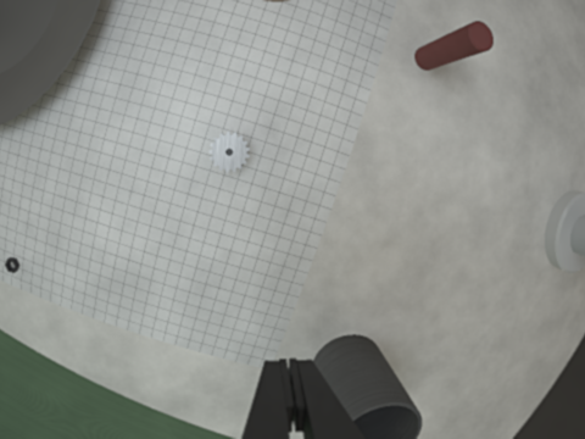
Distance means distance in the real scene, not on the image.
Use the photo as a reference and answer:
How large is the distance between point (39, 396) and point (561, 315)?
0.752 metres

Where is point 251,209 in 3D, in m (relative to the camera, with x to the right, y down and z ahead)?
(-0.032, -0.008, 0.287)

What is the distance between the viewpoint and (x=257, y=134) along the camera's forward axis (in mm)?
275

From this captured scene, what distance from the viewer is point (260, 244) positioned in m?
0.293

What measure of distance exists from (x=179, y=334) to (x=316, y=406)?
0.253 m

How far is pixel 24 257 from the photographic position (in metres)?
0.268

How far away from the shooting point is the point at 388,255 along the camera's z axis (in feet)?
1.019

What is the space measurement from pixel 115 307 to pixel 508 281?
0.384m

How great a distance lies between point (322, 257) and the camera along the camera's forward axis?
0.303m

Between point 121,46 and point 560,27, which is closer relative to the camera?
point 121,46

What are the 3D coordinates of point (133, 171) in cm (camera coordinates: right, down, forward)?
(-12.4, -3.8, 26.8)

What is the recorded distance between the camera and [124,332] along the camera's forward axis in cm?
29.4

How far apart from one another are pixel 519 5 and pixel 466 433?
494 millimetres

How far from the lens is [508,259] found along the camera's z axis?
0.331m

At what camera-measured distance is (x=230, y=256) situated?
292 mm

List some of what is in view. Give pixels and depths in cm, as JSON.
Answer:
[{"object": "nut", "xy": [15, 264], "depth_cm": 26.1}, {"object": "cylinder", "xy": [455, 46], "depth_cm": 21.7}, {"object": "mug", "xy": [368, 388], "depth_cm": 24.4}, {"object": "gear", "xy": [227, 159], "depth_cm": 26.4}]
